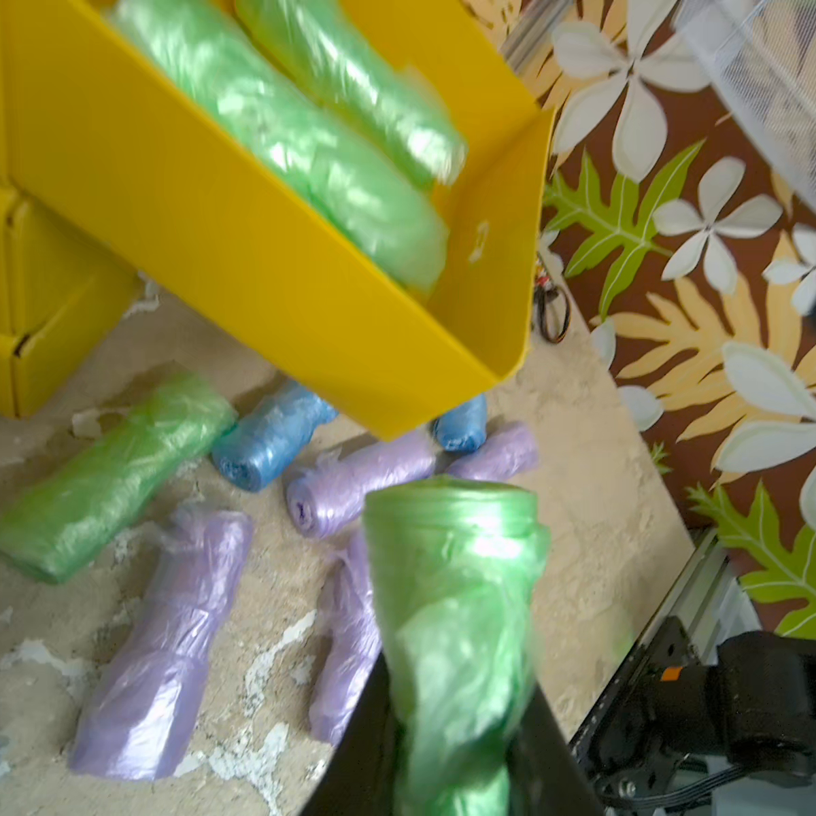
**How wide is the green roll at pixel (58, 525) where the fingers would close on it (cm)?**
3.6

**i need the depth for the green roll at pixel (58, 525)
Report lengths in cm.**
18.8

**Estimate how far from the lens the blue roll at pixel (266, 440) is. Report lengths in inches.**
10.1

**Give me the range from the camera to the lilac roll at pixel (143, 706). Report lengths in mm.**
186

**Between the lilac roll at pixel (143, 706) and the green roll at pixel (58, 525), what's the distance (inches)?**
3.1

